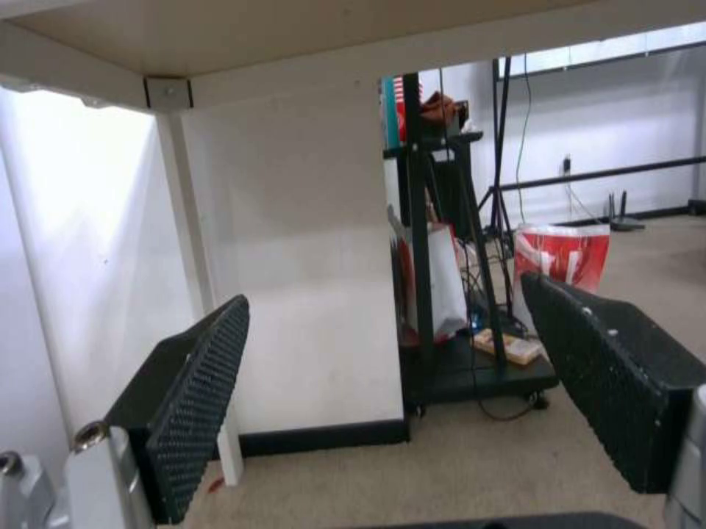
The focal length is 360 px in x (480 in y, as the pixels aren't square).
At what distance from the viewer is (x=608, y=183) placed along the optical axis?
277.1cm

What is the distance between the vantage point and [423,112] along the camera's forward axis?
93.5 cm

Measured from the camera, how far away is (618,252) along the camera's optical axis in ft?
7.040

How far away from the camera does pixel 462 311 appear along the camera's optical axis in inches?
43.39

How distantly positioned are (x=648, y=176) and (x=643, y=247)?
88.6cm

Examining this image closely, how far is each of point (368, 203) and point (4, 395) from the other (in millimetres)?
878

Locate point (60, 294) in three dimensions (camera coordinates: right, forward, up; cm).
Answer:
(-76.3, 91.4, -4.2)

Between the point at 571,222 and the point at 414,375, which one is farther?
the point at 571,222

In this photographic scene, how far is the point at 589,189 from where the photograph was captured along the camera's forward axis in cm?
279.0

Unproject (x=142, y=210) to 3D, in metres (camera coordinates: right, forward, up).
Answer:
(-0.518, 0.863, 0.112)

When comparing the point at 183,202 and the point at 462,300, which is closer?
the point at 183,202

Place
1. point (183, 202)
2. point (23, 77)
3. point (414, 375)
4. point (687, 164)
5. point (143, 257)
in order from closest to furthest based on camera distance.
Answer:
point (23, 77) < point (183, 202) < point (143, 257) < point (414, 375) < point (687, 164)

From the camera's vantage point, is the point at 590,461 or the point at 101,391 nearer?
the point at 590,461

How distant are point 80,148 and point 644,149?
11.478 ft

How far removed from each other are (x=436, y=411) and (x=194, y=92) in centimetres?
84.8

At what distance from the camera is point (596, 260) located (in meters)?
1.192

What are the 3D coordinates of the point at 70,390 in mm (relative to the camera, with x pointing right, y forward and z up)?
(-774, 961, -241)

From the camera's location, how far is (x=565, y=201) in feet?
9.251

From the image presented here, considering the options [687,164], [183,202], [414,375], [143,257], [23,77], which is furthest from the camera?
[687,164]

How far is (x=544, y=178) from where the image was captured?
261.7 cm

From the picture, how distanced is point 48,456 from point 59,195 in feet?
1.604

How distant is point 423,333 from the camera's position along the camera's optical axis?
1.004 metres

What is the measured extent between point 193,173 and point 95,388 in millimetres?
536
